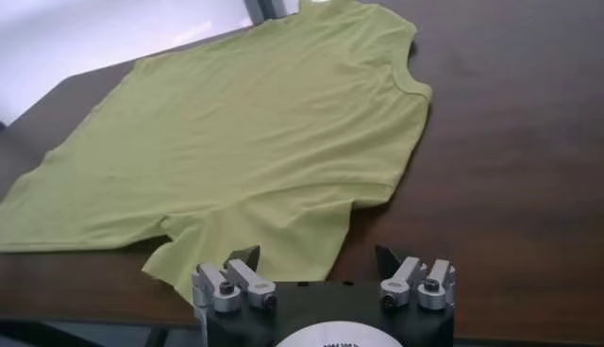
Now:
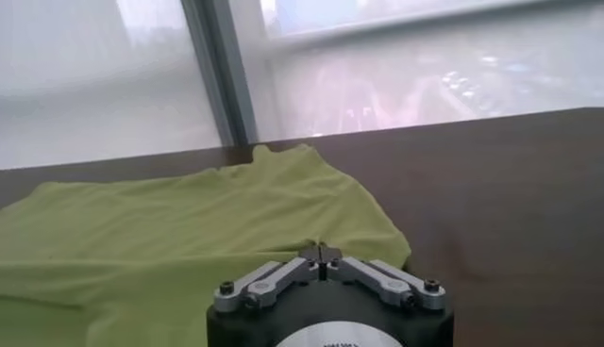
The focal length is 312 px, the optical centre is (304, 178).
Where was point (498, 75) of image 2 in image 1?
out of view
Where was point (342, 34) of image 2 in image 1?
out of view
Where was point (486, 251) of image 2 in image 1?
[479, 54]
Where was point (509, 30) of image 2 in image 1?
out of view
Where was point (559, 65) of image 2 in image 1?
out of view
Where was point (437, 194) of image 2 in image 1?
[446, 23]
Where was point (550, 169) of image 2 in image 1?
out of view
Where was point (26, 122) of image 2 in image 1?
[65, 24]
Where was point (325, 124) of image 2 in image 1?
out of view
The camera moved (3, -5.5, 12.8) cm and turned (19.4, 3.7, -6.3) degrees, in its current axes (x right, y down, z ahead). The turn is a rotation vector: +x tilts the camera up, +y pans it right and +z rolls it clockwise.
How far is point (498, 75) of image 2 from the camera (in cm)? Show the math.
In image 1: out of view, so can't triangulate
Estimated depth ≈ 64.6 cm
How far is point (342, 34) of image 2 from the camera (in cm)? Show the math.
In image 1: out of view, so can't triangulate
Estimated depth ≈ 64.9 cm
